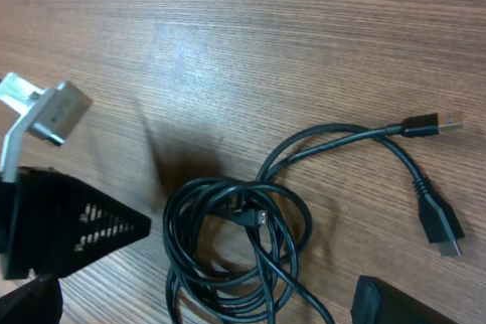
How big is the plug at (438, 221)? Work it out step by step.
Physical span ≈ 5.2 cm
Opposite edges: (421, 181), (454, 255)
Span in the image = √((454 - 421)² + (255 - 181)²) = 81 px
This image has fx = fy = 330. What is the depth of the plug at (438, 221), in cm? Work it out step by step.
Distance = focal length · physical span / span in the image = 330 · 5.2 / 81 = 21.2 cm
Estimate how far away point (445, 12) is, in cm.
21.6
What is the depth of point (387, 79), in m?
0.23
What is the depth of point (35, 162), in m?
0.40
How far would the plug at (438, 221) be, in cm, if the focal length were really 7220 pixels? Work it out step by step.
Distance = focal length · physical span / span in the image = 7220 · 5.2 / 81 = 463.5 cm
